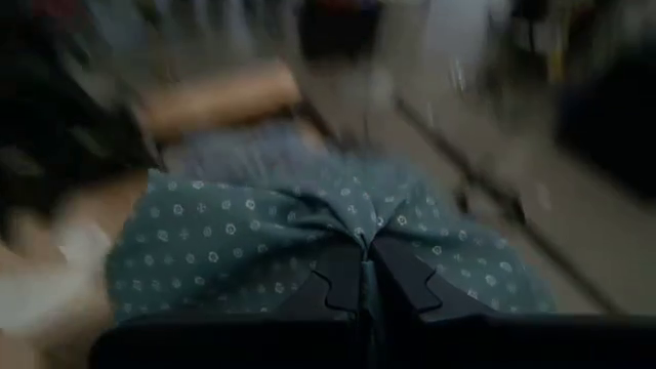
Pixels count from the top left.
the teal garment at (361, 238) camera depth:
0.10 metres
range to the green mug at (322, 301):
no green mug visible
